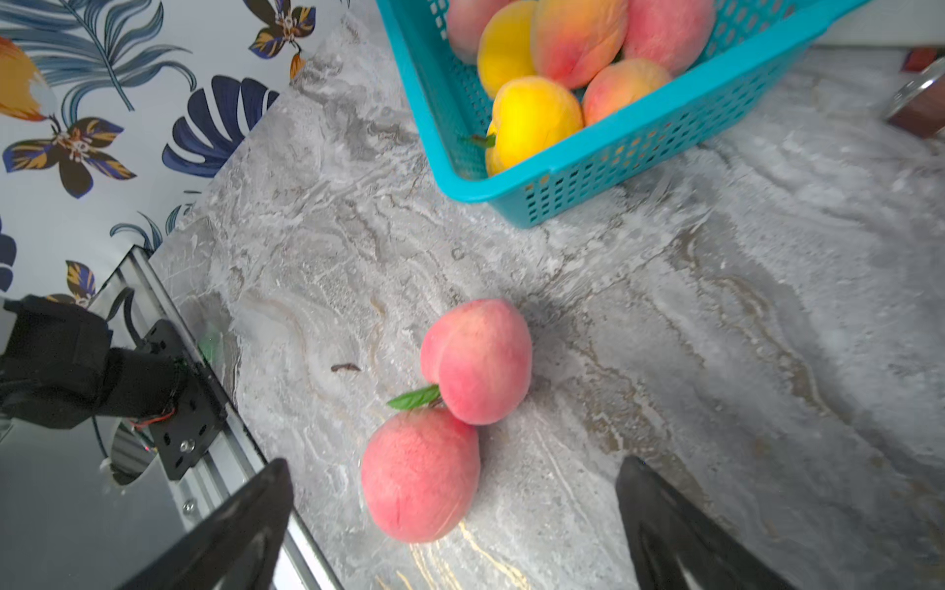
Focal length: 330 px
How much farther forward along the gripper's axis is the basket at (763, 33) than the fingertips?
14 centimeters
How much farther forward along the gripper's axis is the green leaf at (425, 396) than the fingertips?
11 centimeters
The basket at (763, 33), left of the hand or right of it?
right
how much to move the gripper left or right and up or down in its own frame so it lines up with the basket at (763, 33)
right: 15 centimeters; up: 12 centimeters
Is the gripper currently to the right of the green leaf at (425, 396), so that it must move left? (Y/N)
Y
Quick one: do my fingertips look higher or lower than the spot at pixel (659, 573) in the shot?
higher
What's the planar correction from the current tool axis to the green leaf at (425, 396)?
left: 2 centimeters; down: 7 centimeters
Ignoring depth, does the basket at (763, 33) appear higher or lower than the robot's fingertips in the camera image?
higher
